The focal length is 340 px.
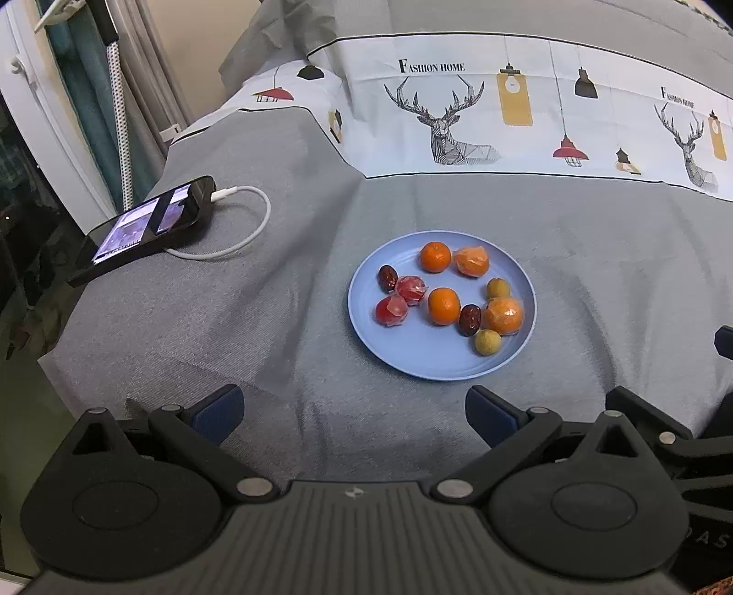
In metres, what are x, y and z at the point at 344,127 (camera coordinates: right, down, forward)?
(-0.025, -0.314, 0.549)

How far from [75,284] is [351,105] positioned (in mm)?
572

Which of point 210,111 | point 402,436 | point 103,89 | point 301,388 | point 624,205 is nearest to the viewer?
point 402,436

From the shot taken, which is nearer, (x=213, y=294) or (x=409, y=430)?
(x=213, y=294)

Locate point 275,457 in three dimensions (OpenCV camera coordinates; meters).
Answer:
(-0.061, 0.112, 0.226)

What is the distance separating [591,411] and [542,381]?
0.062 metres

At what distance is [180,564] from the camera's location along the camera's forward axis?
35 millimetres

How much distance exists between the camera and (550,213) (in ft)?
1.441

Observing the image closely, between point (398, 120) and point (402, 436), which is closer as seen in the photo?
point (402, 436)

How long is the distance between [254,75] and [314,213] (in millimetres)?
539

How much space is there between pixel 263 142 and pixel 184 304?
0.237m

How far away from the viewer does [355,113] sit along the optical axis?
58.2 cm

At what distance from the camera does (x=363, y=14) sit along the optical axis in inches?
18.45

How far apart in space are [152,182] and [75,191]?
28.8 cm

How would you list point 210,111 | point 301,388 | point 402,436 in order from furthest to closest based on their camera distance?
point 210,111 > point 301,388 > point 402,436

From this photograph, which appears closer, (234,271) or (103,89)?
(234,271)

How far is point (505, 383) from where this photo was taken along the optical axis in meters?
0.301

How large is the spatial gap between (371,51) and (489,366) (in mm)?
583

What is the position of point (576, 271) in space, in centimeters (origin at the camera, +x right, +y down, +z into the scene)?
(27.5, -4.2, 36.4)

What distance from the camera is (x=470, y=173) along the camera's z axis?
20.64 inches

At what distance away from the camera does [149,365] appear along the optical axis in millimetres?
176

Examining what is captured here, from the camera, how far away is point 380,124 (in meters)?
0.586

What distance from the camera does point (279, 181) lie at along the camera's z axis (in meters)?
0.329
